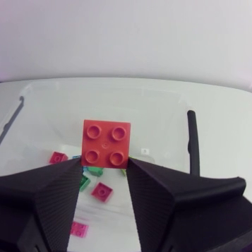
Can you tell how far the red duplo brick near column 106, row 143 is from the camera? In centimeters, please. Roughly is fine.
Roughly 10 centimeters

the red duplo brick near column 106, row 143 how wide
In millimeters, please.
Roughly 31 millimeters

